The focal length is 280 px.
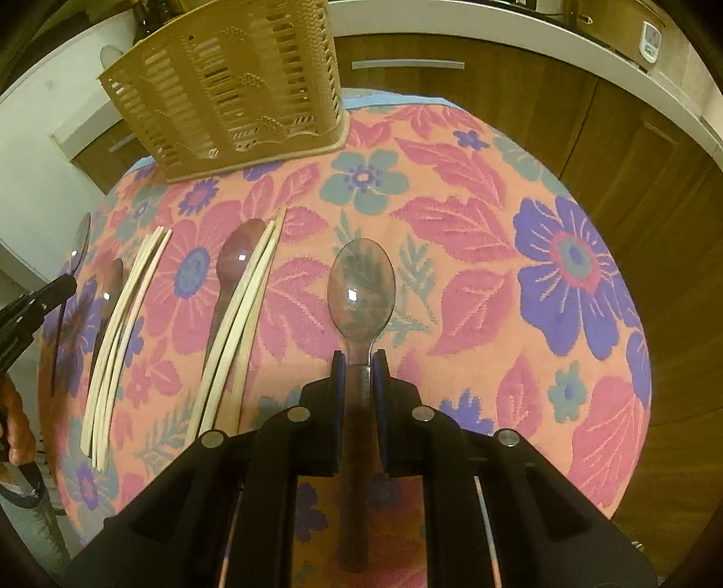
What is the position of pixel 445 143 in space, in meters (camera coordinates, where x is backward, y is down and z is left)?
(-0.190, -0.120, -0.067)

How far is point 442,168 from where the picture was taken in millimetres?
178

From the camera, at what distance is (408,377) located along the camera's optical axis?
0.410 ft

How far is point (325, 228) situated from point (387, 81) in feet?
0.902

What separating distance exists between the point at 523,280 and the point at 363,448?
122 mm

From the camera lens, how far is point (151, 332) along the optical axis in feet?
0.488

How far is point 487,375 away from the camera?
120mm

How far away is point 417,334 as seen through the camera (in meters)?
0.133

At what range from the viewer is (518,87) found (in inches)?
10.28

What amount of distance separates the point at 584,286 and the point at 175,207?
0.317 m

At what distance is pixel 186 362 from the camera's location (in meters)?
0.138

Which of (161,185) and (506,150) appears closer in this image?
(506,150)

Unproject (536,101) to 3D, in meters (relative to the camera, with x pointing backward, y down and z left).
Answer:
(-0.274, -0.287, -0.262)

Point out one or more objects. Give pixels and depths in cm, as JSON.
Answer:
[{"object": "tinted spoon", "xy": [360, 294], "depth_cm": 13.8}]

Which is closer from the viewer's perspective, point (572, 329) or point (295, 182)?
point (572, 329)

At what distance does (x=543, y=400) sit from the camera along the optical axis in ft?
0.362

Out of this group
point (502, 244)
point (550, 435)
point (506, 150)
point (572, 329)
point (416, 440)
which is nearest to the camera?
point (416, 440)

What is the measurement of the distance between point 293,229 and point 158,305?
4.37 inches
